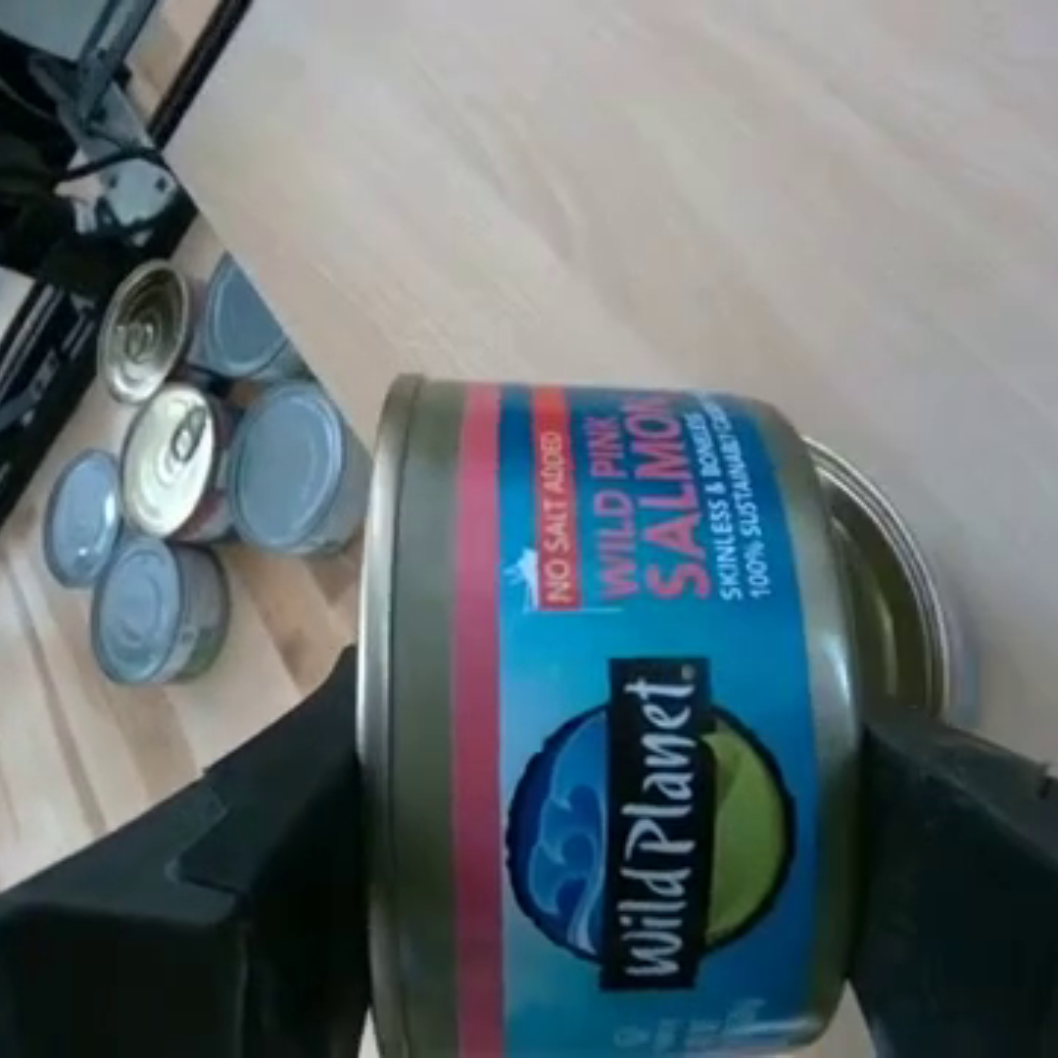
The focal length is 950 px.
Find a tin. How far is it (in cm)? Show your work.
Location: (606, 703)
Edge pixels: (360, 717), (856, 717)
Size in the image = 856 - 360 = 496 px
Physical size: about 4.4 cm
Distance from the camera = focal length * physical size / size in the image = 950 * 4.4 / 496 = 8.4 cm
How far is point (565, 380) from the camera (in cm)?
23.5
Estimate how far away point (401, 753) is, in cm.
8.1
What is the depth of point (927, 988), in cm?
7.7
